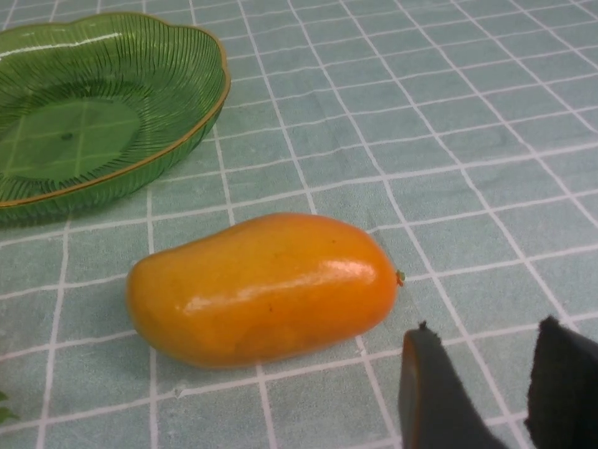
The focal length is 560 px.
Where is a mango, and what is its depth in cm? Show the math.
Location: (251, 297)
Edges: (137, 330), (385, 253)
Size in pixels = √((385 − 137)² + (330 − 253)²) = 260 px
Physical size ≈ 11.2 cm
Distance = focal length × physical size ÷ size in pixels = 560 × 11.2 ÷ 260 = 24.1 cm
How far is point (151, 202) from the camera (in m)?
0.350
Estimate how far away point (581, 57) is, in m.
0.430
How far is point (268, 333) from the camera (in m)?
0.231
